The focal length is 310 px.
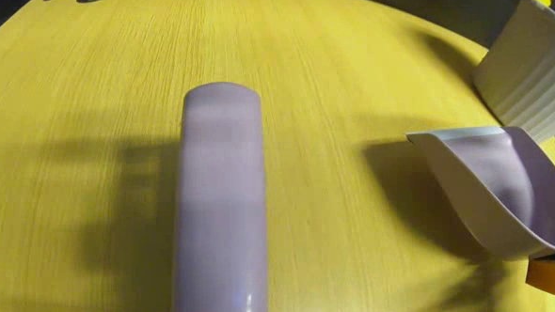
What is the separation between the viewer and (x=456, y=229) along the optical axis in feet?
0.752

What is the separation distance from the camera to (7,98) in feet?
0.632

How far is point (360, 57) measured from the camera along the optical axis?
1.126 ft

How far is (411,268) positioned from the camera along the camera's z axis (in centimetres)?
19.7

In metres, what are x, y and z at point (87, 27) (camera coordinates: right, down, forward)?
(-0.212, -0.188, 0.278)

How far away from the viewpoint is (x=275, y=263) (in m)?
0.174

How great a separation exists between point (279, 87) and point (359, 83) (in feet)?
0.311

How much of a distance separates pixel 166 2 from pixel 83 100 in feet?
0.768

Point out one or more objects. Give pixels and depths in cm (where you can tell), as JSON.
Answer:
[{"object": "small lilac broom", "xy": [221, 232], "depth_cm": 10.4}, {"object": "yellow wooden desktop", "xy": [38, 186], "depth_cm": 15.9}, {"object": "dustpan", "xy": [499, 190]}, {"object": "bin", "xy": [541, 77]}]

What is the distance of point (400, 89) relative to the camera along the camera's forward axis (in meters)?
0.322

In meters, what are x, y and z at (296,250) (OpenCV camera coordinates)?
(0.014, 0.067, 0.182)

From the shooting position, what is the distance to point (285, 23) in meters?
0.358

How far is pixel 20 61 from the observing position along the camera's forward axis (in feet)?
0.735

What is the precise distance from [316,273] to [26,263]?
18.9cm

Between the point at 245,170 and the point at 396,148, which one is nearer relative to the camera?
the point at 245,170

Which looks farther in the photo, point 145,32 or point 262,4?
point 262,4

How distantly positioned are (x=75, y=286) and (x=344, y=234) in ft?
0.587

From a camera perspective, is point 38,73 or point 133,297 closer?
point 133,297
